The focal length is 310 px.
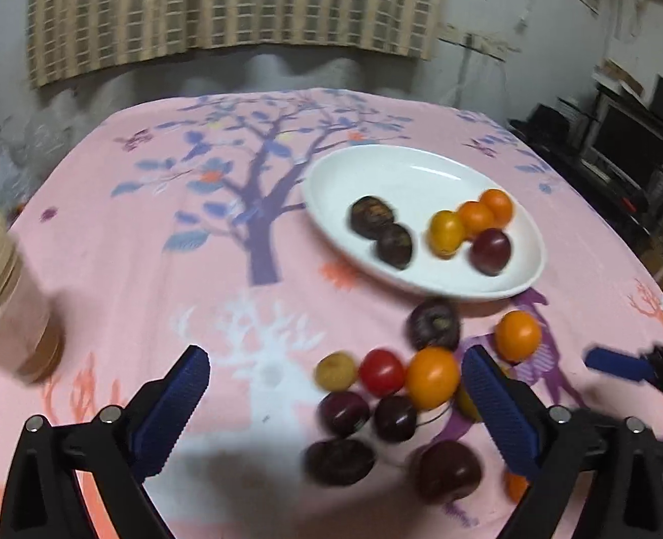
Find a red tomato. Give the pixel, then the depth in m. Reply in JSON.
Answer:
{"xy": [381, 371], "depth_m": 0.175}

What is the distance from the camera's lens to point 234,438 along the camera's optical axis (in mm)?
155

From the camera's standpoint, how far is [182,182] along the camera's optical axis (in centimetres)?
32.1

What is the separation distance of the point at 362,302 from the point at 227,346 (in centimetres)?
10.4

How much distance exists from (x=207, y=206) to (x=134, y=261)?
0.10m

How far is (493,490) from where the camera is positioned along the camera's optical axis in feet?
0.46

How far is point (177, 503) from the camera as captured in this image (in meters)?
0.12

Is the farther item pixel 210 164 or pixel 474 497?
pixel 210 164

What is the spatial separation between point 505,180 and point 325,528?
502 mm

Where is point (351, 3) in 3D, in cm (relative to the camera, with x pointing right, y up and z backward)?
(6.1, 86.1, -73.7)

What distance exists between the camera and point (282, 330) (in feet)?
0.69

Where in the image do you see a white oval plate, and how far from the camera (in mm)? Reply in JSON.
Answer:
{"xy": [420, 173], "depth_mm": 378}

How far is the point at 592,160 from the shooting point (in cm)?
108.3

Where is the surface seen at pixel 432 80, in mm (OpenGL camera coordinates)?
(389, 730, -1003)

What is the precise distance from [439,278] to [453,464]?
0.529 ft

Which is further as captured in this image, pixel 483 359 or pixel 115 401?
pixel 115 401

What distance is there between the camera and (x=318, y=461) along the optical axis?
0.441 feet

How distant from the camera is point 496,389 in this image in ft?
0.27

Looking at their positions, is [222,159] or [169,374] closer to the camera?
[169,374]
